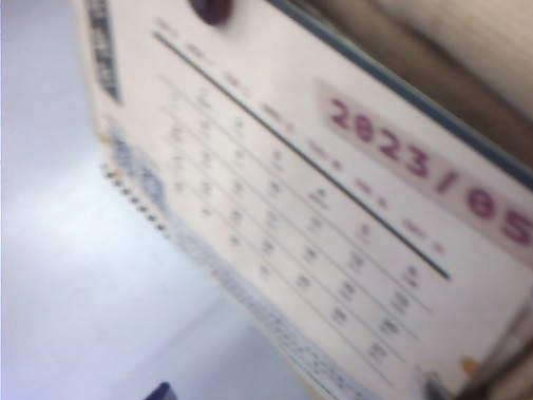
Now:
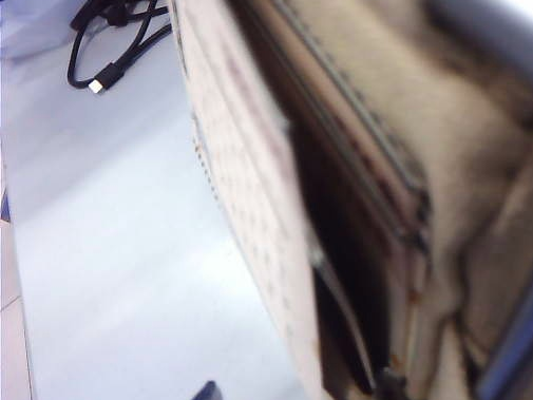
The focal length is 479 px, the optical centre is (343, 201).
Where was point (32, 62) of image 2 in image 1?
out of view
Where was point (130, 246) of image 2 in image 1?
out of view
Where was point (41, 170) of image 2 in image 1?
out of view
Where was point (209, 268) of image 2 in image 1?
[43, 212]
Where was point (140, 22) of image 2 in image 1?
out of view
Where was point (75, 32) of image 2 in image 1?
out of view
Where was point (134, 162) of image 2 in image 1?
out of view
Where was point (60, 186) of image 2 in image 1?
out of view
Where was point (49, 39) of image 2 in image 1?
out of view
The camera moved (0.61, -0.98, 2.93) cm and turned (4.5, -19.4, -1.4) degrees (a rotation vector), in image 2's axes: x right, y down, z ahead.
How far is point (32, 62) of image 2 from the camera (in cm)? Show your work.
In image 1: out of view, so can't triangulate
Depth ≈ 41.3 cm
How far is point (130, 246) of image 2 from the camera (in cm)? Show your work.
In image 1: out of view, so can't triangulate
Depth ≈ 25.2 cm
